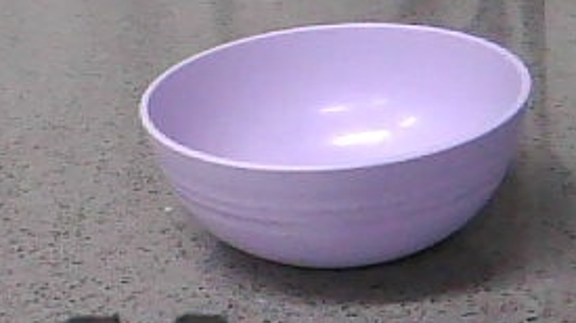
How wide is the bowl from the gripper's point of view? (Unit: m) 0.12
